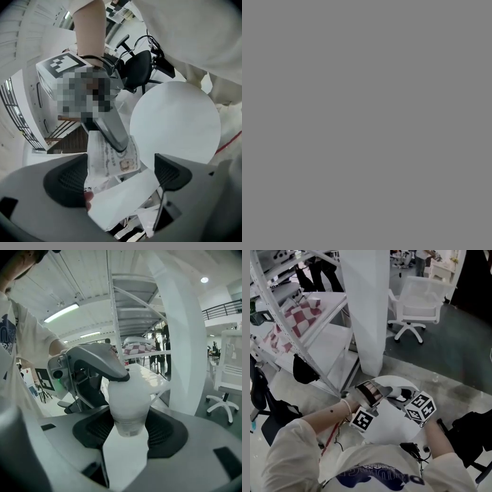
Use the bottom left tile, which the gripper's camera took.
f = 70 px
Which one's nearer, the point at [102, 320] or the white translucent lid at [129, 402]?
The white translucent lid at [129, 402]
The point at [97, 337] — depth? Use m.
4.089 metres
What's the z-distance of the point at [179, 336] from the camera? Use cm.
37.9 centimetres
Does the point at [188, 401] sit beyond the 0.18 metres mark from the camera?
Yes
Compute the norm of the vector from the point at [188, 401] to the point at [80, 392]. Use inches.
27.7 inches
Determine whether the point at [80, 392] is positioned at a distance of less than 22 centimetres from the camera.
Yes
